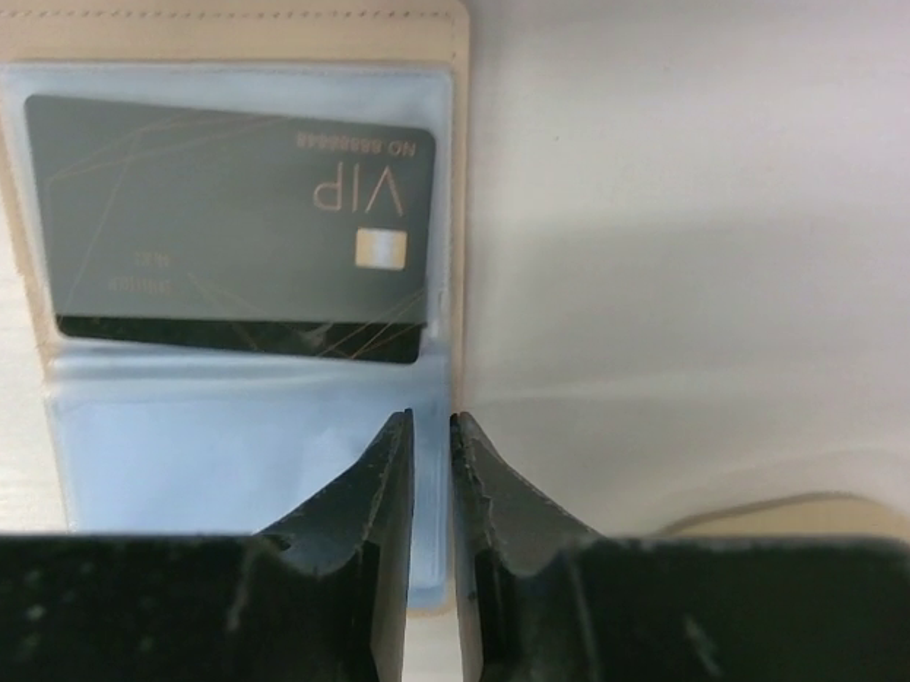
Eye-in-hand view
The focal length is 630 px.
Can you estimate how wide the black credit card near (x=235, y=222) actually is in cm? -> 5 centimeters.
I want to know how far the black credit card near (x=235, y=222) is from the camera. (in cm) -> 14 centimeters.
